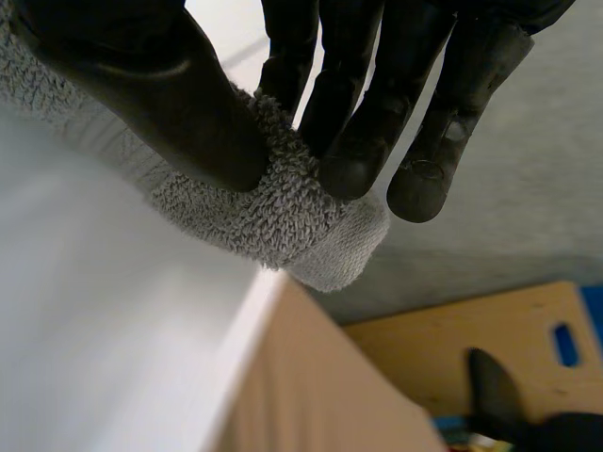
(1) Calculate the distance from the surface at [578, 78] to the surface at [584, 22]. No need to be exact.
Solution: 8 centimetres.
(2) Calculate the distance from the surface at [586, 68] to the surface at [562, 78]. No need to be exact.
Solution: 3 centimetres.
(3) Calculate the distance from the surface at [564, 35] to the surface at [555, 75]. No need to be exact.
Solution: 6 centimetres.
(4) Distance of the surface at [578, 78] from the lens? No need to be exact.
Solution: 54 centimetres.
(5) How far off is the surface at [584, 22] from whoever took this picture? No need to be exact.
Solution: 49 centimetres.
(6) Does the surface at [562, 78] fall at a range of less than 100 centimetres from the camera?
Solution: Yes.
